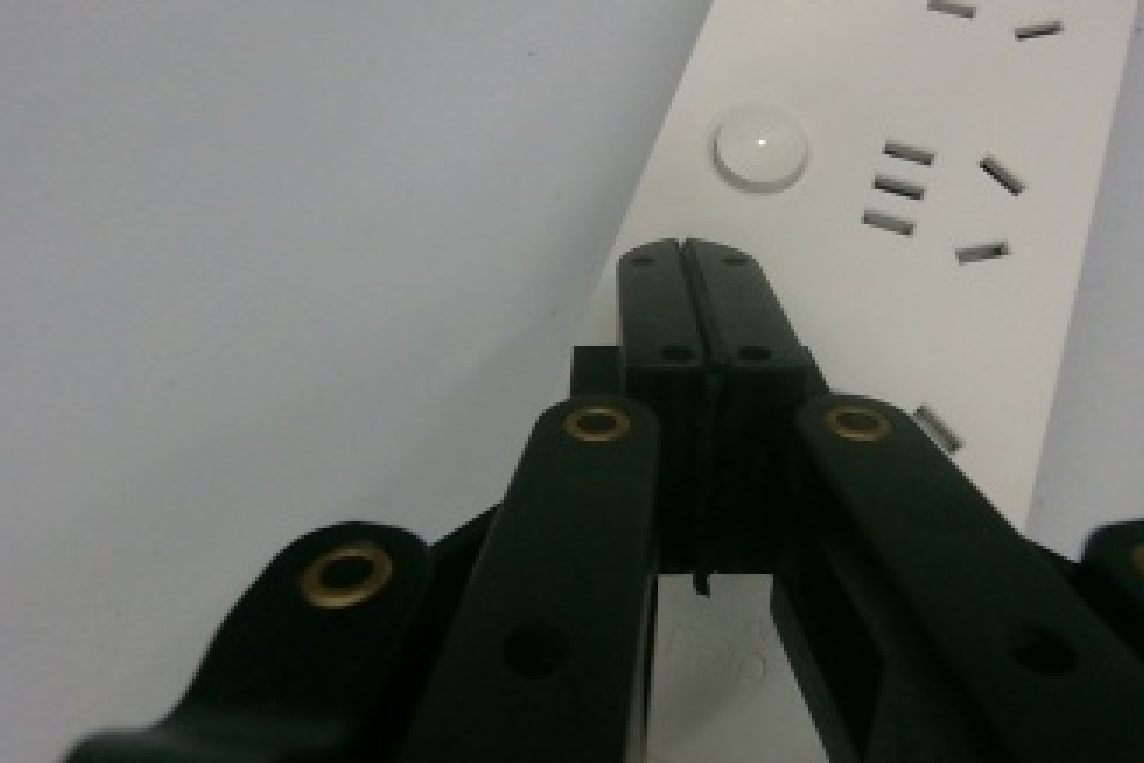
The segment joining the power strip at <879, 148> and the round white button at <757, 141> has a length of 2 centimetres.
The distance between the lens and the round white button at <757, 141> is 13 centimetres.
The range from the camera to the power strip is 12 centimetres.
